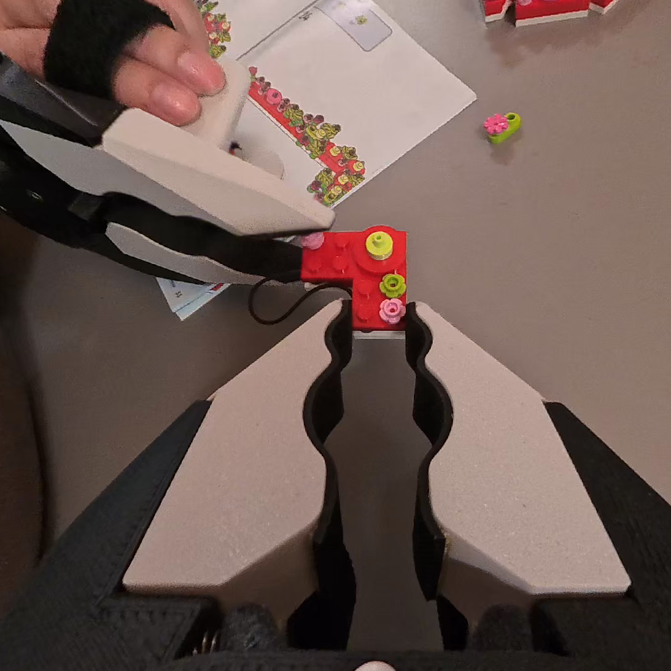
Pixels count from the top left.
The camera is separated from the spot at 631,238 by 17.8 cm.
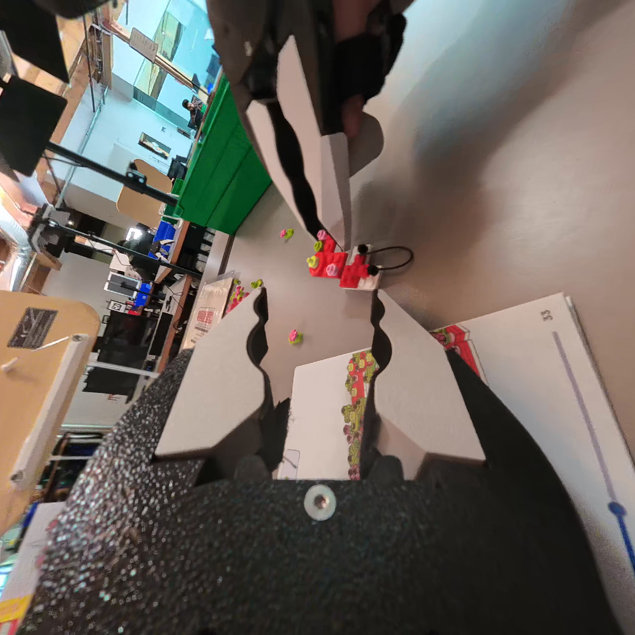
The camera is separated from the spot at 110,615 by 3.8 cm.
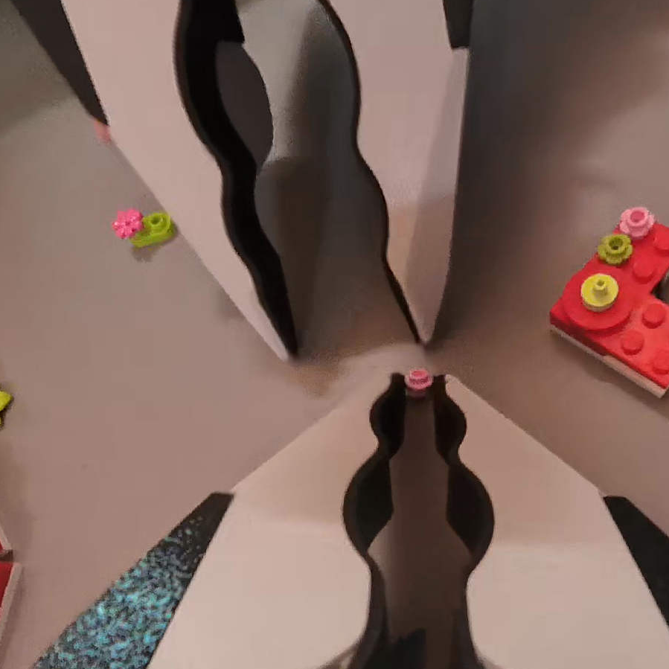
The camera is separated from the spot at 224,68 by 16.0 cm.
